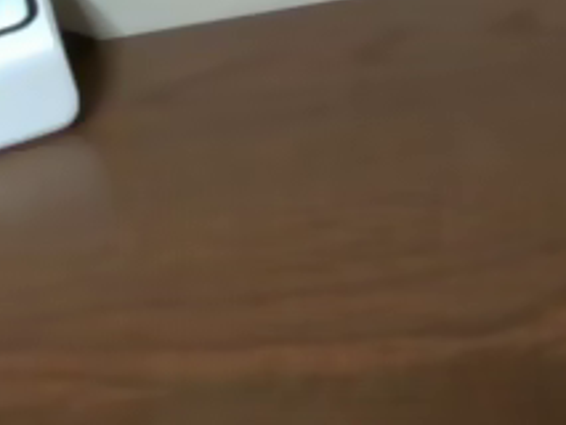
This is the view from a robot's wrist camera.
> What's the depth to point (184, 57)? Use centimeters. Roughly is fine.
About 57 centimetres.
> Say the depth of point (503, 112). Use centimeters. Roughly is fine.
About 44 centimetres.
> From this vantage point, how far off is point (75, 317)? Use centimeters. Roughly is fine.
About 38 centimetres.
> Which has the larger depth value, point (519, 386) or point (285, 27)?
Point (285, 27).
